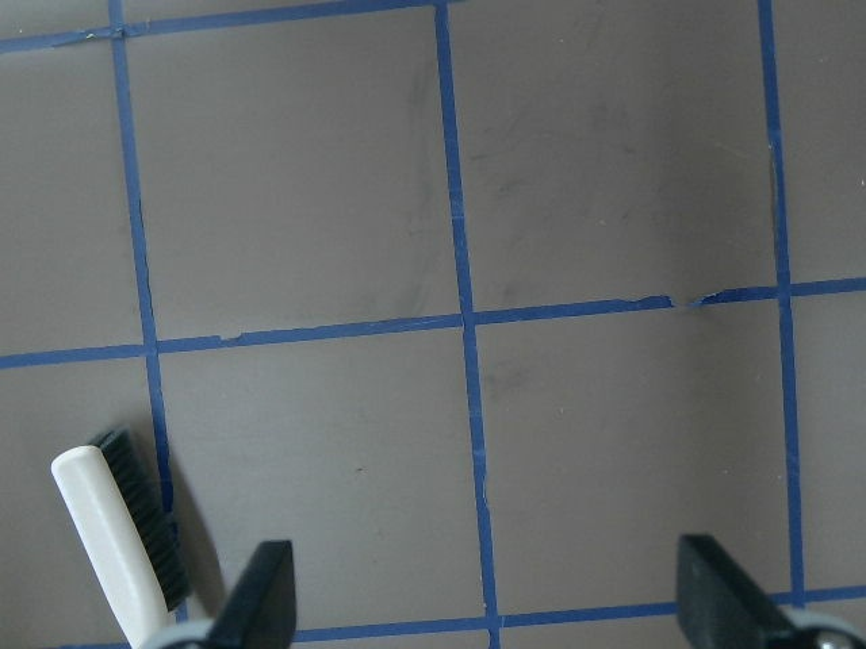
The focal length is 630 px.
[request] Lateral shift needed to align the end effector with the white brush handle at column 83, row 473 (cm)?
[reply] Around 25.6 centimetres to the left.
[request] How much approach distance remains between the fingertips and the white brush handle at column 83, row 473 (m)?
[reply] 0.265 metres forward.
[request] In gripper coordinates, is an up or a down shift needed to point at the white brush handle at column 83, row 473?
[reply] It's down in the gripper's frame.
